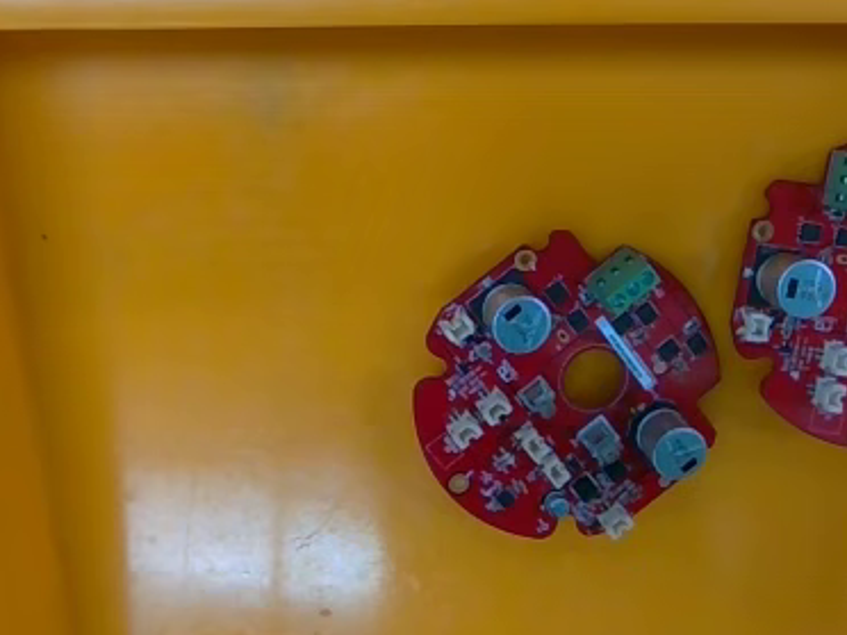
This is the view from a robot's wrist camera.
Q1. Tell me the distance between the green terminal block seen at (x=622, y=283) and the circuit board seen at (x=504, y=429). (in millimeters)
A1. 55 millimeters

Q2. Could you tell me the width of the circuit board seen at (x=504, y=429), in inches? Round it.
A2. Roughly 4 inches.

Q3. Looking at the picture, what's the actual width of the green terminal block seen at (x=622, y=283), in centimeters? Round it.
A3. That'd be about 2 centimeters.

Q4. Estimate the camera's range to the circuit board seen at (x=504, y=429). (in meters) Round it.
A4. Approximately 0.26 meters.

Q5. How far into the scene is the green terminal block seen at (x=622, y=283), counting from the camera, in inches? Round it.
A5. The depth is 10 inches.

